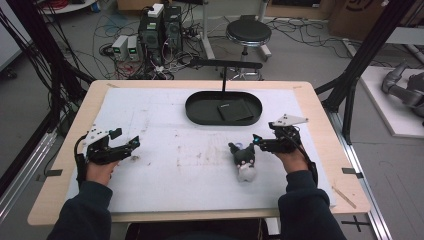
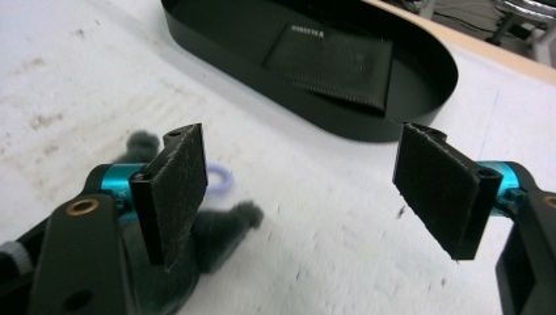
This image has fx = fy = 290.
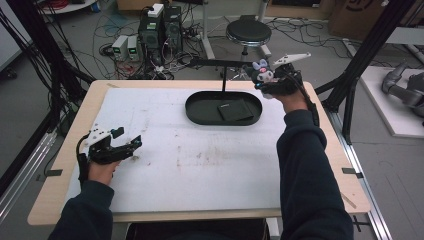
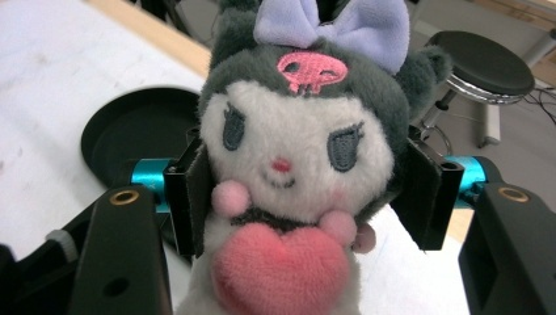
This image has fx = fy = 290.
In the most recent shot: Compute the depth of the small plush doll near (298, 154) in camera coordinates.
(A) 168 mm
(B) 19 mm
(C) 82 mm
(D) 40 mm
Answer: C
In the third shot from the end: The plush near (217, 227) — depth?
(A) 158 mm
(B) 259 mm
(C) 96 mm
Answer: A
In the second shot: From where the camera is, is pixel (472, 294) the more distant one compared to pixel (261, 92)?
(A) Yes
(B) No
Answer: B
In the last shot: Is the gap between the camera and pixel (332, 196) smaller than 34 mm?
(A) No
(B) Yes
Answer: A
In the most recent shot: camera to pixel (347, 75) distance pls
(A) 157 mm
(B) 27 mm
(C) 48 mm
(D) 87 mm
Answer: D
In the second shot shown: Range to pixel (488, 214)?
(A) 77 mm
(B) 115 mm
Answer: A
